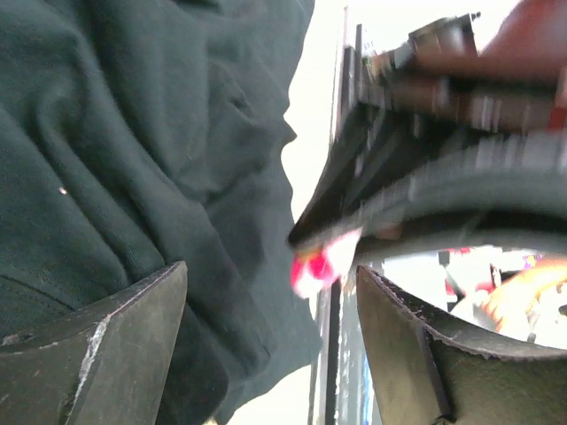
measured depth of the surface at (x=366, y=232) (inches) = 6
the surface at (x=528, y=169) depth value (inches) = 4
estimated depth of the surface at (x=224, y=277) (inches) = 7
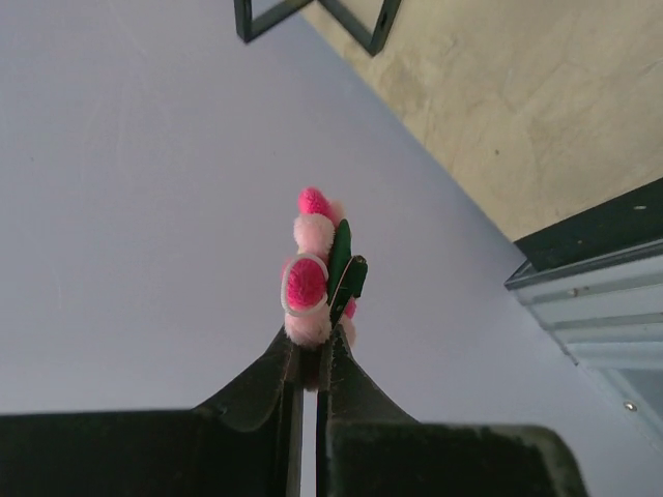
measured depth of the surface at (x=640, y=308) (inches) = 11
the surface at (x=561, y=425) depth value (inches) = 13
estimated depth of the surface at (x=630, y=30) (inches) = 7
